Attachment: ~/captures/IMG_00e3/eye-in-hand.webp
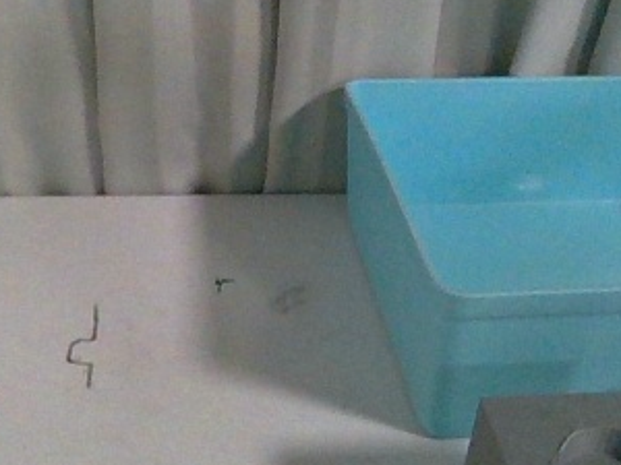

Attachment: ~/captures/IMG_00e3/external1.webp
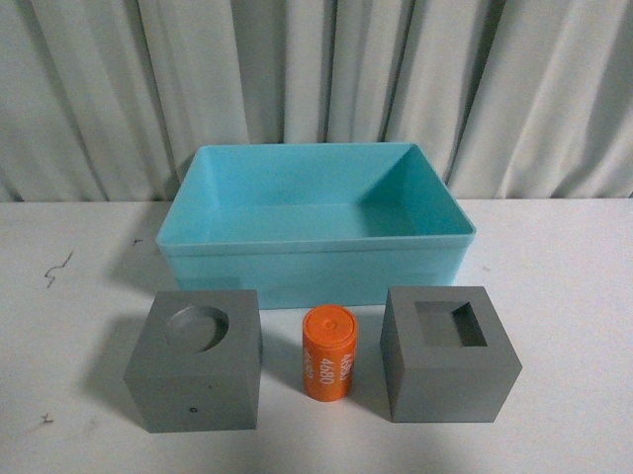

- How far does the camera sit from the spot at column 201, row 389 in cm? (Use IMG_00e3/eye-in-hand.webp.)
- 46.3 centimetres.
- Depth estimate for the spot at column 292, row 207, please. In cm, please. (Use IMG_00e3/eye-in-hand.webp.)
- 61.9 centimetres.
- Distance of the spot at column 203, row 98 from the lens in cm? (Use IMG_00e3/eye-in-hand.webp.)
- 57.2 centimetres.
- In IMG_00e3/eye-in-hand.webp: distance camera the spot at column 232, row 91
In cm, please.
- 57.3 centimetres.
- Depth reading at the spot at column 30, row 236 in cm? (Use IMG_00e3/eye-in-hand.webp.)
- 57.0 centimetres.
